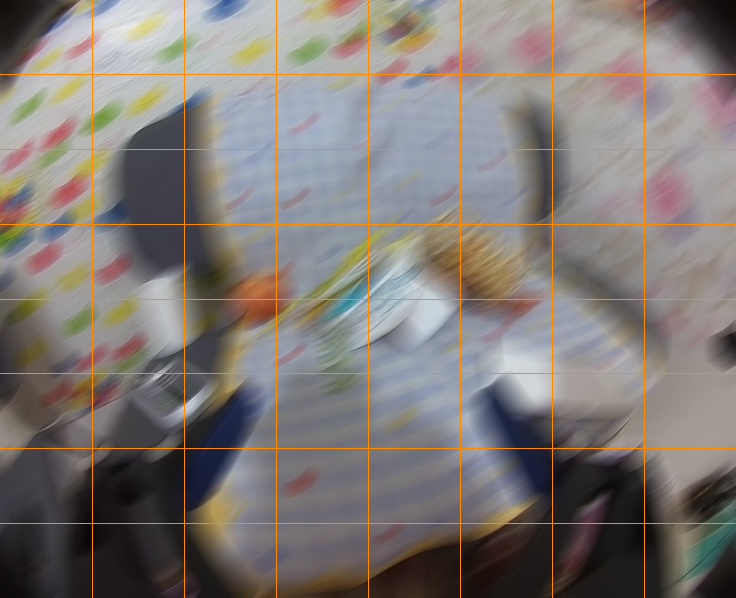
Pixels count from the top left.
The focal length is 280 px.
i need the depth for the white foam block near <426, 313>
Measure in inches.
Maybe 12.1 inches.
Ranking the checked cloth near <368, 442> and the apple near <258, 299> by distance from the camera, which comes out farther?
Looks like the apple.
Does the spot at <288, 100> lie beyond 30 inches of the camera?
nope
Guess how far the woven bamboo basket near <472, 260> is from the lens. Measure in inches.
That's 13.7 inches.
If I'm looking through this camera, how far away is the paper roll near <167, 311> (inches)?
About 13.1 inches.
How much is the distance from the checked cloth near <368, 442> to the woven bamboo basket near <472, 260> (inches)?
About 10.0 inches apart.
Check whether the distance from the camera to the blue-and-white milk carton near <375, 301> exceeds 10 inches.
yep
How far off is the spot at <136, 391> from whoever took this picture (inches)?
Maybe 10.8 inches.
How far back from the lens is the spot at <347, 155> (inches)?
Depth: 14.6 inches.
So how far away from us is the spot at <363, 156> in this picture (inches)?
The camera is 15.0 inches from the spot at <363, 156>.
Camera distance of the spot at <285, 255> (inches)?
About 16.7 inches from the camera.
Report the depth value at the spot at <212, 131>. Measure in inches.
About 12.4 inches.
